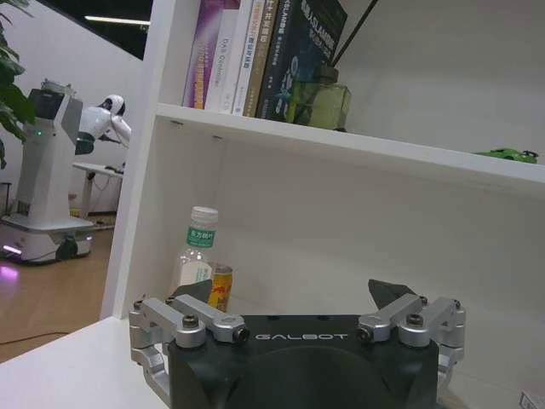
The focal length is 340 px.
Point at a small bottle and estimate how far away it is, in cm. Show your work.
Location: (320, 101)
Edge pixels: (292, 91), (349, 102)
Size in pixels = √((349 − 292)² + (102 − 91)²) = 58 px
True size ≈ 9.3 cm
Depth = focal length × true size ÷ size in pixels = 340 × 9.3 ÷ 58 = 54.5 cm
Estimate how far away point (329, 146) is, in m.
0.450
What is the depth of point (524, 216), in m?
0.556
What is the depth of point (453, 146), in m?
0.585
